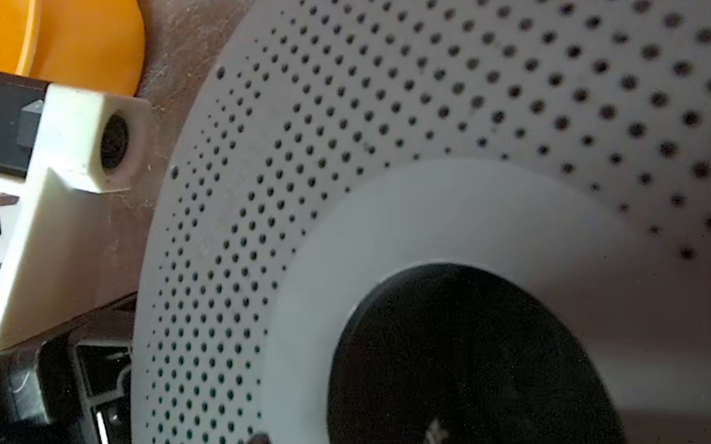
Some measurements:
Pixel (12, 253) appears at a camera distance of 16.3 centimetres.
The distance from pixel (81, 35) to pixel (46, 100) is 11.0 centimetres.
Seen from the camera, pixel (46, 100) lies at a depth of 16.0 centimetres.
